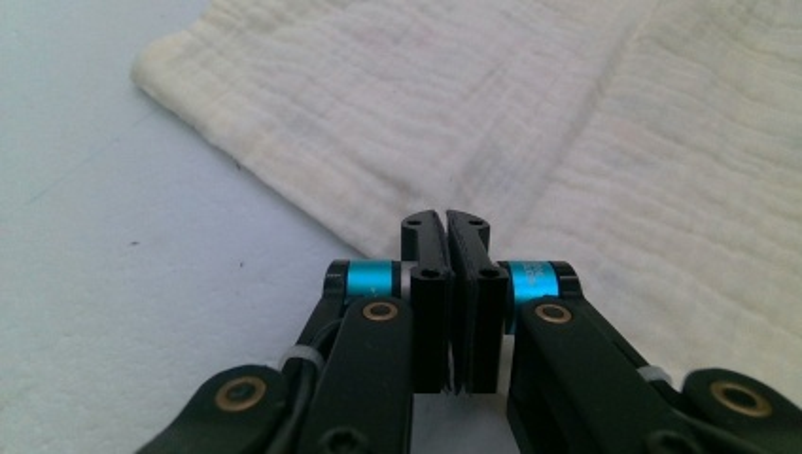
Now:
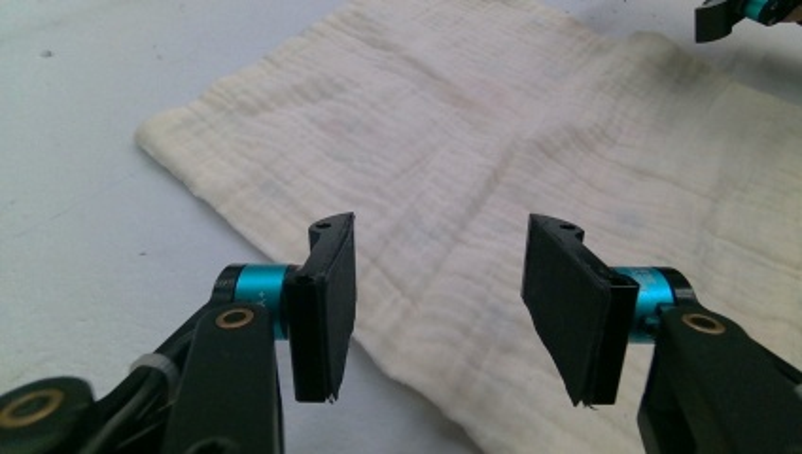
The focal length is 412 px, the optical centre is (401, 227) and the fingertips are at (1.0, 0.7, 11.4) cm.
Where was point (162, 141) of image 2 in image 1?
[163, 77]
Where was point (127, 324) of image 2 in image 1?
[120, 338]
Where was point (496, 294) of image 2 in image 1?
[612, 255]
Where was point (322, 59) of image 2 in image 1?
out of view
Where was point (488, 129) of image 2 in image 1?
[583, 17]
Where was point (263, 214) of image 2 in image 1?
[299, 161]
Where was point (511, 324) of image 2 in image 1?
[636, 300]
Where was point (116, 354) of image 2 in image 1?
[108, 380]
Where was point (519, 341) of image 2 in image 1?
[649, 325]
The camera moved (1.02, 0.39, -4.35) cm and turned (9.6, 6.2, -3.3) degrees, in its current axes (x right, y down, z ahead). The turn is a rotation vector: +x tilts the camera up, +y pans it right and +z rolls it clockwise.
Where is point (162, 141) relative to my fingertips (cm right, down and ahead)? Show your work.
Match in image 1: (163, 77)
Lens distortion: small
Corrected for the turn = (163, 77) rotated by (-9.6, -6.2, 3.3) degrees = (121, 129)
Shift in x = 121 − 162 = -41 px
Pixels from centre = 121 − 401 = -280 px
Depth = (focal length × move right − pixels from centre × move ahead) ÷ shift = (412 × 1.02 − (-280) × (-4.35)) ÷ (-41) = (420.24 − 1218) ÷ (-41) = -797.76 ÷ (-41) = 19.5 cm
Right of the camera = (x − centre x) × depth ÷ focal length = (162 − 401) × 19.5 ÷ 412 = -11.3 cm
Down from the camera = (y − centre y) × depth ÷ focal length = (141 − 227) × 19.5 ÷ 412 = -4.1 cm
From the fingertips = (right, down, depth) − fingertips = (-11.3, -4.1, 19.5) − (1.0, 0.7, 11.4) = (-12.3, -4.8, 8.1) cm
Between the fingers? no
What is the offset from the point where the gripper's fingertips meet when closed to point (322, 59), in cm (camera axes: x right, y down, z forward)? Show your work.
Match in image 1: out of view, so can't triangulate
Depth by eye ≈ 25.0 cm
Right of the camera = (x − centre x) × depth ÷ focal length = (322 − 401) × 25.0 ÷ 412 = -4.8 cm
Down from the camera = (y − centre y) × depth ÷ focal length = (59 − 227) × 25.0 ÷ 412 = -10.2 cm
From the fingertips = (right, down, depth) − fingertips = (-4.8, -10.2, 25.0) − (1.0, 0.7, 11.4) = (-5.8, -10.9, 13.6) cm
Between the fingers? no
